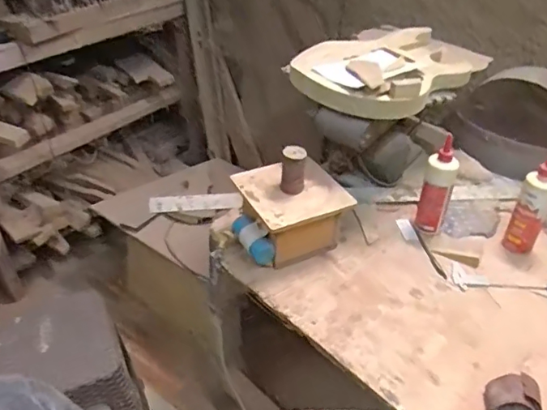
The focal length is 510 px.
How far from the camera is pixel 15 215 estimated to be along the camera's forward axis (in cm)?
168.5

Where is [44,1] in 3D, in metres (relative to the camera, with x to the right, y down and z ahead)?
(-0.646, -0.575, 1.455)

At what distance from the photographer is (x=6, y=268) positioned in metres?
1.834

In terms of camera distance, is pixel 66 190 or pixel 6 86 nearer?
pixel 6 86

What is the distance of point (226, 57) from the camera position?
2.099 metres

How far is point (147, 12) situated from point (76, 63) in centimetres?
29.8

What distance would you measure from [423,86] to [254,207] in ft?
1.391

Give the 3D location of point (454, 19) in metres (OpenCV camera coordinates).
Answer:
(0.523, -0.538, 1.449)

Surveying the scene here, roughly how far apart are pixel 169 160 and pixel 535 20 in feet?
4.978

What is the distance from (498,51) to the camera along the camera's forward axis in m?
1.407

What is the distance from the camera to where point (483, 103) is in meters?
1.434

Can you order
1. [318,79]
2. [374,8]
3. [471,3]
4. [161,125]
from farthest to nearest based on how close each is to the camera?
[161,125] > [374,8] > [471,3] > [318,79]

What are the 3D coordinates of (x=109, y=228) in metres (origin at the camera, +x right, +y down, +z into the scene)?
(-0.566, 0.083, 1.777)

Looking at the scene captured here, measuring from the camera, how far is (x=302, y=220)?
996mm

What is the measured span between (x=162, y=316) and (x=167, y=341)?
0.089m

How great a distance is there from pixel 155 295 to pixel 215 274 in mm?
773

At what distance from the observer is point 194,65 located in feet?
6.719

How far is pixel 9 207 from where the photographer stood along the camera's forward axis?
1.676m

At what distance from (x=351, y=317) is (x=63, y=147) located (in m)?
1.270

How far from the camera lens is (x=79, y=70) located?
171.3 cm

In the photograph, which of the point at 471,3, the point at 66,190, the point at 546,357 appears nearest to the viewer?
the point at 546,357

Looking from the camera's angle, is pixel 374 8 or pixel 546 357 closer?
pixel 546 357

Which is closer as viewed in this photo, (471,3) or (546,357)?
(546,357)
